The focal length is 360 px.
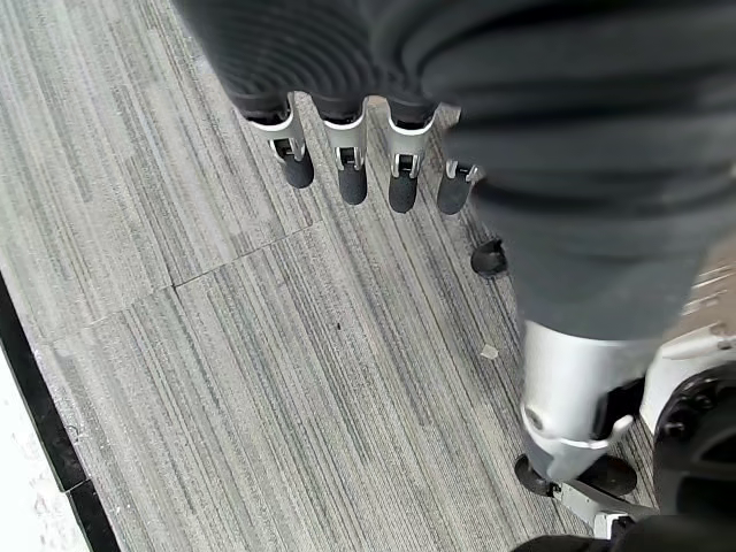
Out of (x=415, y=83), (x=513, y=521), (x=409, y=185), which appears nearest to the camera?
(x=415, y=83)

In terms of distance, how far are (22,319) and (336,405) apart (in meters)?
0.656

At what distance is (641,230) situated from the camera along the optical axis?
0.061 m

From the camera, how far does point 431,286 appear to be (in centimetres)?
62.5

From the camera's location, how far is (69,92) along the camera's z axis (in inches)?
27.33

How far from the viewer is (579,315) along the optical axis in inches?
4.83

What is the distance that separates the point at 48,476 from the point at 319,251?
0.681m

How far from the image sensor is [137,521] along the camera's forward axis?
695 mm

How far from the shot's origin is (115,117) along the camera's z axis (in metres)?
0.684

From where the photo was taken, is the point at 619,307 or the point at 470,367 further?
the point at 470,367

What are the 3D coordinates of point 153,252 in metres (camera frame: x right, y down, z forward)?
(-0.421, -0.083, 0.681)

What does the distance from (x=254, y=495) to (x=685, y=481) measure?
666 millimetres

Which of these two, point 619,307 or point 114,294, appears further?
point 114,294

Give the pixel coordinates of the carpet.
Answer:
(288,381)

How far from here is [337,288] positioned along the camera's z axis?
0.643m

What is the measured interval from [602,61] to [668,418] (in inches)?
10.68

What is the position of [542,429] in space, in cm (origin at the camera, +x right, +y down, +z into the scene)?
(8.0, 6.4, 17.4)

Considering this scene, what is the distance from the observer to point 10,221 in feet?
2.348
